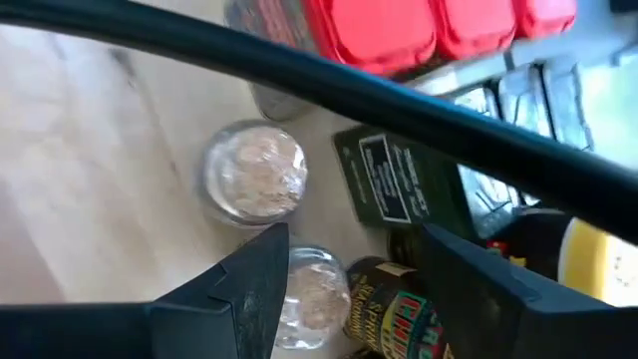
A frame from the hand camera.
Q1. If the arm adds an item to the left end of the row formed by the black rod at (590, 187) and the small jar at (253, 175), which one does it go next to, the small jar at (253, 175) or the black rod at (590, 187)?
A1. The small jar.

Q2. If I exchange the positions of the black rod at (590, 187) and the small jar at (253, 175), which way does the small jar at (253, 175) travel in this photo, right or left?
A2. Right.

Q3. Stretching a string straight from the camera to each, which of the black rod at (590, 187) or the small jar at (253, 175) needs more string?
A3. The small jar.

